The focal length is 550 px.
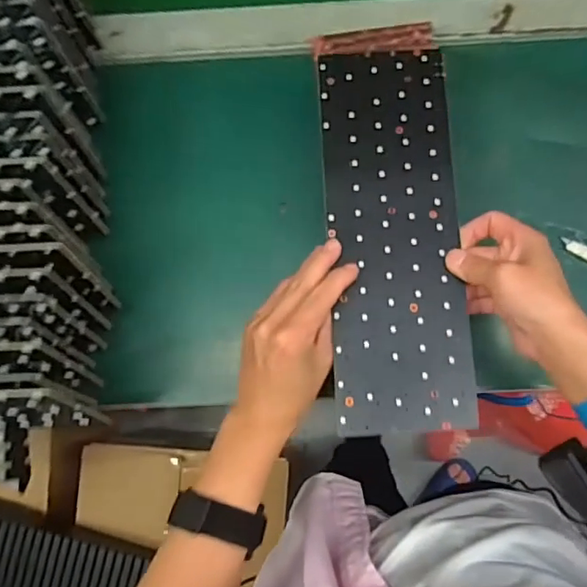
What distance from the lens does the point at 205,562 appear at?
12.57 inches

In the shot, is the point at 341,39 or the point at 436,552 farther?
the point at 341,39

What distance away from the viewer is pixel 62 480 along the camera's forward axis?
3.342ft

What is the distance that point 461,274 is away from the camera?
0.36 metres

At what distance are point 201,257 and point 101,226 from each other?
0.319 feet

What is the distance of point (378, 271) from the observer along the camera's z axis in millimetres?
381

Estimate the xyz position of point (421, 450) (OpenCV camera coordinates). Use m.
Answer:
(0.280, 0.342, 1.140)

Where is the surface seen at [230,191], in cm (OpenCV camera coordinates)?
(-5.7, -9.3, 53.9)

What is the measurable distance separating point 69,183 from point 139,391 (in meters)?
0.18

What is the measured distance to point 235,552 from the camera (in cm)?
33.3

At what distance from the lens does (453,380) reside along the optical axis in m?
0.36

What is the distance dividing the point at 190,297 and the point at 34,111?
0.19m

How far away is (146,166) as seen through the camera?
0.52m

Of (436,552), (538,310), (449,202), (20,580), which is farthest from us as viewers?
(20,580)

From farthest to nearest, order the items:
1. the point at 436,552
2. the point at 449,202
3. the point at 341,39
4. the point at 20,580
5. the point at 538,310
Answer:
the point at 20,580, the point at 341,39, the point at 449,202, the point at 436,552, the point at 538,310

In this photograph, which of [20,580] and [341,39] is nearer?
[341,39]

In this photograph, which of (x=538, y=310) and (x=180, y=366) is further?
(x=180, y=366)

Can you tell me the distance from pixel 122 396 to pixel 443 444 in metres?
0.83

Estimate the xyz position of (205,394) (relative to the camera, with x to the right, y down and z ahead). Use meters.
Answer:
(-0.080, 0.096, 0.519)

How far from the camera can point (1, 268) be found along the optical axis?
0.41m

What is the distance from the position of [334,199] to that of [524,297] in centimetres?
15.1

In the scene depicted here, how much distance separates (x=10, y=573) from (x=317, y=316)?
36.73 inches

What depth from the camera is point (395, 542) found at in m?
0.37
